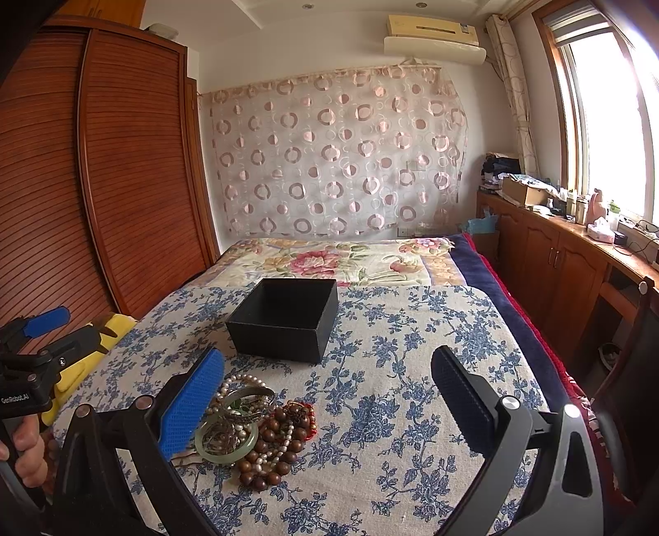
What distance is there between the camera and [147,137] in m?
0.836

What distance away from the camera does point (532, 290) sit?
1.202 meters

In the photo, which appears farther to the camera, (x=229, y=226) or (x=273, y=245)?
(x=229, y=226)

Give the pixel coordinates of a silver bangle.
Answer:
(249,402)

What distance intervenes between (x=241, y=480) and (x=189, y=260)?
1.331m

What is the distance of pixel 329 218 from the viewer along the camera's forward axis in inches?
86.75

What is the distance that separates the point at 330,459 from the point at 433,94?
7.731 feet

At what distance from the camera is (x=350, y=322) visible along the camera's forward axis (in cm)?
38.9

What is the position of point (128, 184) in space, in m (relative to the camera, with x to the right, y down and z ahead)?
(-0.859, -0.405, 0.783)

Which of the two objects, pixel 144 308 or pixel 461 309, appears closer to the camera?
pixel 461 309

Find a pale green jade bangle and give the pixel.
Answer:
(226, 441)

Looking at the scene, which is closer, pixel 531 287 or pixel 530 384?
pixel 530 384

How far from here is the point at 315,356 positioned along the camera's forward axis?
307 mm

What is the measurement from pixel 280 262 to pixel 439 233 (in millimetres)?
1456

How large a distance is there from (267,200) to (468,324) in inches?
84.40

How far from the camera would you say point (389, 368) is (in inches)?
11.53

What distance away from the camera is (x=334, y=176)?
2.034 metres

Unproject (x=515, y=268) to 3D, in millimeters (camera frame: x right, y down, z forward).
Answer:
(1289, -70, 1404)

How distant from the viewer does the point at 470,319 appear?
1.156 feet
